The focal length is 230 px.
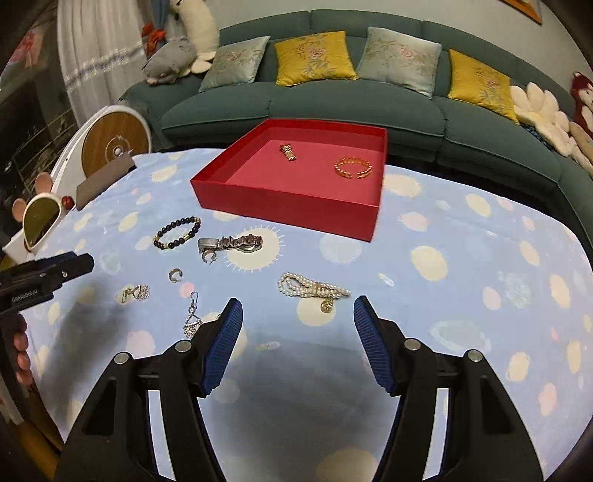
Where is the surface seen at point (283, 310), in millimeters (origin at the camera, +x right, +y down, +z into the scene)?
(-12, 63, 199)

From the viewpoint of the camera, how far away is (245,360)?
0.169 metres

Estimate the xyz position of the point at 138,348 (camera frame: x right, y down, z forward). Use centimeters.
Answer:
(-16.3, 11.1, 17.3)

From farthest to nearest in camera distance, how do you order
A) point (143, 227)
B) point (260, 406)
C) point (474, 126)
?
point (474, 126)
point (143, 227)
point (260, 406)

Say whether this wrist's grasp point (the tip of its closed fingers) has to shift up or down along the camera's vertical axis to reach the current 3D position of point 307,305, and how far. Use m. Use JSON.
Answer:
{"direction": "down", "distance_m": 0.022}

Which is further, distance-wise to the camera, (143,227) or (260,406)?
(143,227)

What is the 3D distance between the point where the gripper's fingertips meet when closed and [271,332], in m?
0.075

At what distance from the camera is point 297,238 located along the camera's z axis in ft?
0.844

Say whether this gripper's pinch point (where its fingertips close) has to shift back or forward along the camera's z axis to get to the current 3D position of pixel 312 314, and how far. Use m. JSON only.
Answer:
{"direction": "forward", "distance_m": 0.065}

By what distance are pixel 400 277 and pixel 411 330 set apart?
5.7 centimetres

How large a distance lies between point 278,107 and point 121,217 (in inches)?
29.10

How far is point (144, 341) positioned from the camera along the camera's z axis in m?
0.178

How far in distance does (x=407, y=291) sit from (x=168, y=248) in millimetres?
285

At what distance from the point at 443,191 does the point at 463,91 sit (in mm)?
990

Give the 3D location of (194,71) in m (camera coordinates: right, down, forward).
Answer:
(-0.675, -1.107, 1.079)

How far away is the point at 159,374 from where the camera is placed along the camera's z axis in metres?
0.057

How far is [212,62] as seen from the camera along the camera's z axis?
114.2cm

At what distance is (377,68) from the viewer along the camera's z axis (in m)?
0.863

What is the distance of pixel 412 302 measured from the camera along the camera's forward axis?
0.190 m

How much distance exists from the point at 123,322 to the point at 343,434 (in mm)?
247

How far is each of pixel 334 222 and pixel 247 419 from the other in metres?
0.207

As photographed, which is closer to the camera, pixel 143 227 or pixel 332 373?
pixel 332 373

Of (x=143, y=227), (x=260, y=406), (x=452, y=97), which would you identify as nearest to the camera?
(x=260, y=406)

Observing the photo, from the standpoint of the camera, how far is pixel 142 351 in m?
0.171

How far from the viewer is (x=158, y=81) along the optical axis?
0.899 meters

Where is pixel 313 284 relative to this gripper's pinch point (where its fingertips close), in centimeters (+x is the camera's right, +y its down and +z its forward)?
(1.4, 0.4, 7.6)
